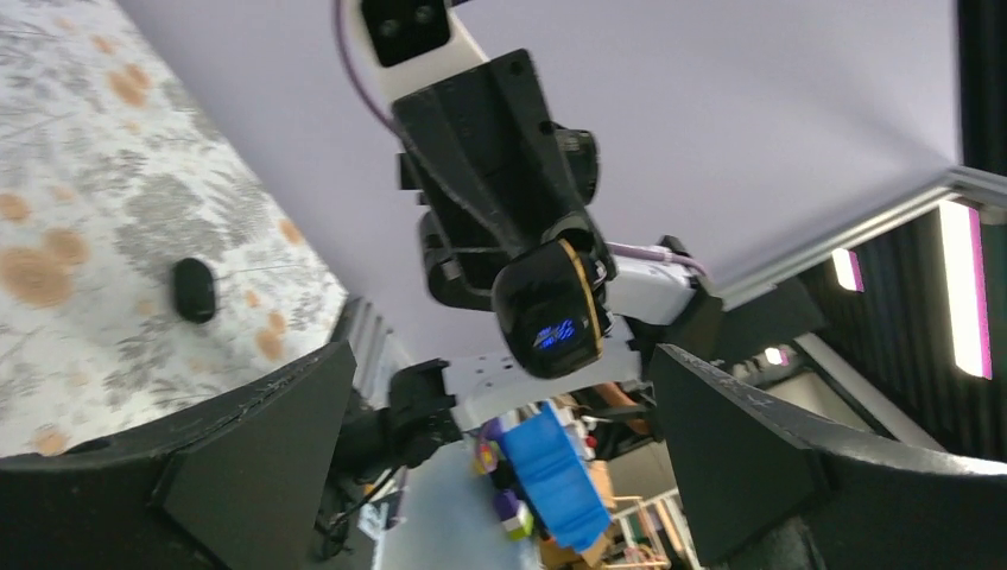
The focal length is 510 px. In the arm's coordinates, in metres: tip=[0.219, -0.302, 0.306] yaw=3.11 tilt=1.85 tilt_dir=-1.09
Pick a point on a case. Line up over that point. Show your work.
Case: pixel (549, 315)
Spot straight below the gripper: below the image
Offset right in the image ≈ 0.004 m
Offset up in the image ≈ 0.020 m
Image right, in the arm's axes = (cos(yaw), sin(yaw)) = (cos(3.11), sin(3.11)) = (-1.000, 0.032)
Image up, in the arm's axes = (-sin(yaw), cos(yaw)) = (-0.032, -1.000)
Move = offset right × image right + offset up × image up = 0.004 × (-1.000, 0.032) + 0.020 × (-0.032, -1.000) = (-0.005, -0.020) m
New position = tip + move = (0.219, -0.302) + (-0.005, -0.020) = (0.214, -0.322) m
Length of the move = √((-0.005)² + (-0.020)²) = 0.021 m
Already lined up (within 0.02 m)? 0.021 ≥ 0.02, so no
